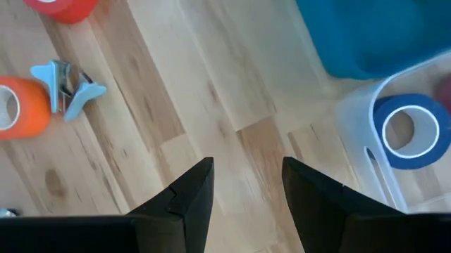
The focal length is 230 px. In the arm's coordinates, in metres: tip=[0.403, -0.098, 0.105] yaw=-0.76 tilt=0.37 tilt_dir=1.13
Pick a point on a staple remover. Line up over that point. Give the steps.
Staple remover: at (67, 88)
Spot straight below the gripper: (254, 144)
Gap right in the image ≈ -0.184 m
Gap up in the image ≈ 0.054 m
Image right, in the arm's axes = (cos(yaw), sin(yaw)) = (cos(-0.76), sin(-0.76)) = (0.725, -0.689)
Image up, in the arm's axes = (-sin(yaw), cos(yaw)) = (0.689, 0.725)
Move = gap right × image right + gap up × image up = -0.184 × (0.725, -0.689) + 0.054 × (0.689, 0.725) = (-0.096, 0.166) m
New position = tip + move = (0.403, -0.098) + (-0.096, 0.166) = (0.307, 0.068) m
Distance to move = √((-0.096)² + 0.166²) = 0.192 m
Lined up before moving (within 0.02 m)? 0.192 ≥ 0.02, so no
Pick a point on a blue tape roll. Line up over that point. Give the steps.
Blue tape roll: at (405, 130)
Spot straight below the gripper: (254, 144)
Gap right in the image ≈ 0.139 m
Gap up in the image ≈ 0.015 m
Image right, in the arm's axes = (cos(yaw), sin(yaw)) = (cos(-0.76), sin(-0.76)) = (0.725, -0.689)
Image up, in the arm's axes = (-sin(yaw), cos(yaw)) = (0.689, 0.725)
Move = gap right × image right + gap up × image up = 0.139 × (0.725, -0.689) + 0.015 × (0.689, 0.725) = (0.111, -0.085) m
New position = tip + move = (0.403, -0.098) + (0.111, -0.085) = (0.514, -0.183) m
Distance to move = √(0.111² + (-0.085)²) = 0.140 m
Lined up before moving (within 0.02 m)? 0.140 ≥ 0.02, so no
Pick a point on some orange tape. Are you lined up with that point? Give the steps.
Orange tape: at (18, 105)
Spot straight below the gripper: (254, 144)
Gap right in the image ≈ -0.220 m
Gap up in the image ≈ 0.037 m
Image right, in the arm's axes = (cos(yaw), sin(yaw)) = (cos(-0.76), sin(-0.76)) = (0.725, -0.689)
Image up, in the arm's axes = (-sin(yaw), cos(yaw)) = (0.689, 0.725)
Move = gap right × image right + gap up × image up = -0.220 × (0.725, -0.689) + 0.037 × (0.689, 0.725) = (-0.134, 0.178) m
New position = tip + move = (0.403, -0.098) + (-0.134, 0.178) = (0.269, 0.080) m
Distance to move = √((-0.134)² + 0.178²) = 0.223 m
Lined up (within 0.02 m)? 0.223 ≥ 0.02, so no
